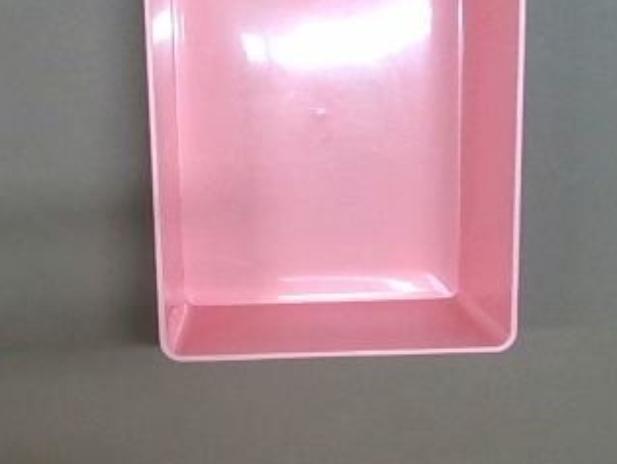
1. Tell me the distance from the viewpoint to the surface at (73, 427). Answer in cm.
About 61.7 cm.
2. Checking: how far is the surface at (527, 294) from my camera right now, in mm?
About 631 mm.
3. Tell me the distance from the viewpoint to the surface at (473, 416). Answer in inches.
About 25.5 in.
